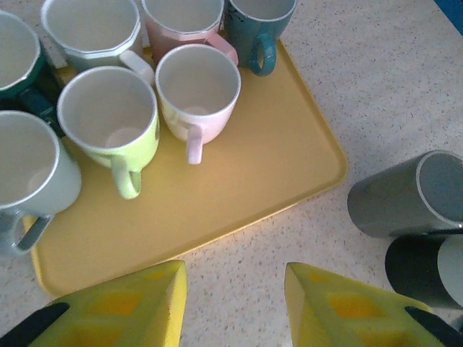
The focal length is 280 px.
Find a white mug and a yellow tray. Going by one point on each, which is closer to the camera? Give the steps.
White mug: at (198, 79), depth ≈ 30.7 cm
Yellow tray: at (277, 155), depth ≈ 36.8 cm
Depths: 30.7 < 36.8
Closer: white mug
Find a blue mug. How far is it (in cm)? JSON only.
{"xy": [256, 23], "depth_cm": 30.1}
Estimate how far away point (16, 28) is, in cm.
24.2
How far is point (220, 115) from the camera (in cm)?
26.2
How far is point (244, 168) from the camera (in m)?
0.356
